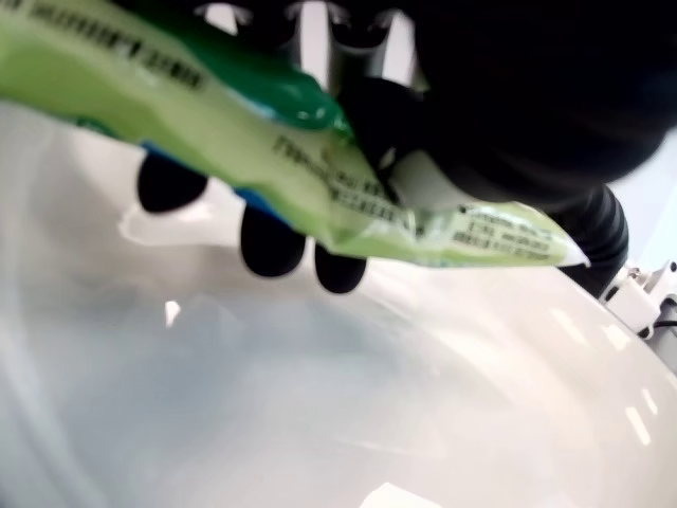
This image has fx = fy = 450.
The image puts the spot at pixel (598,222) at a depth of 7.8 inches.
